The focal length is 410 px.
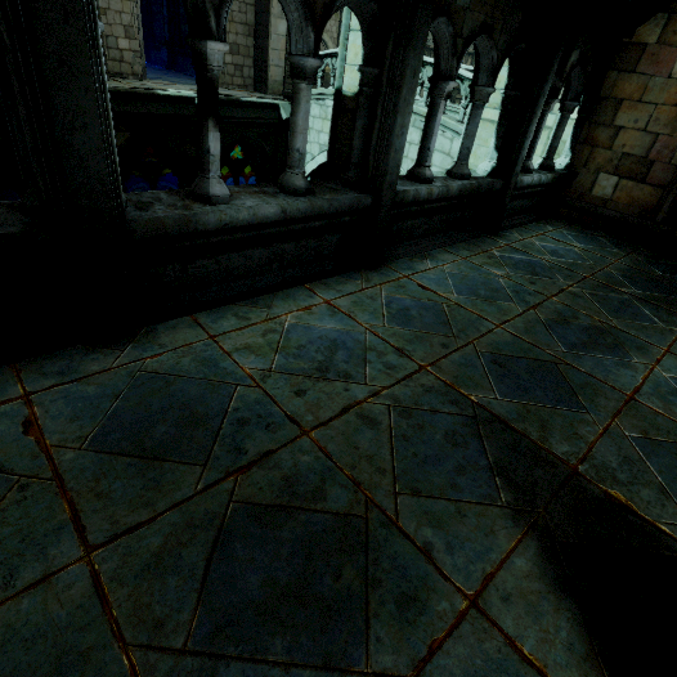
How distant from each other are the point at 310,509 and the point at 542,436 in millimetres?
1914

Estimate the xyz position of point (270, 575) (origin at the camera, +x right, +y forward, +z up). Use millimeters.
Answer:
(-338, 2119, -1188)

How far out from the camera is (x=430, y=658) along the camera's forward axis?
6.31 feet

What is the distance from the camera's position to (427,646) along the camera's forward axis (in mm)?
1960

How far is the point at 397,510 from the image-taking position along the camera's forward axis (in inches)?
99.2

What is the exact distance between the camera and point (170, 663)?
1785mm

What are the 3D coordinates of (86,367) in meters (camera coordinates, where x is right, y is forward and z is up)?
(-1.92, 3.16, -0.21)

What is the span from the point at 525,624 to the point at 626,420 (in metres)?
2.20

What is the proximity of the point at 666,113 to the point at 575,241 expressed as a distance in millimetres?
2904

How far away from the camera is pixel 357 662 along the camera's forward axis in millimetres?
1875

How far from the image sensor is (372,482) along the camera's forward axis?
8.73 feet

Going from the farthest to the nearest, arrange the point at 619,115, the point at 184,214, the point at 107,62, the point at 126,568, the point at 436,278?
the point at 107,62 > the point at 619,115 > the point at 436,278 > the point at 184,214 > the point at 126,568

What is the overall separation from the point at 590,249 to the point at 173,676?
834 centimetres

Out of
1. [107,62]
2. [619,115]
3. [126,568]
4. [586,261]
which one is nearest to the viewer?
[126,568]

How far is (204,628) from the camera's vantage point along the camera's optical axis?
190cm

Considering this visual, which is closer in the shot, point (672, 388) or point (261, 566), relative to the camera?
point (261, 566)

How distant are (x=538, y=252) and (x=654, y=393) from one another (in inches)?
141

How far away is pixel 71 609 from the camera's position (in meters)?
1.89

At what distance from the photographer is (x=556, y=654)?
2.00 m

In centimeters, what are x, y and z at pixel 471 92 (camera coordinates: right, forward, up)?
(191, 575, 354)

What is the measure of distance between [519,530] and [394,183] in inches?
153

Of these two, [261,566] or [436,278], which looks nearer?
[261,566]

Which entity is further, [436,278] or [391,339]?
[436,278]
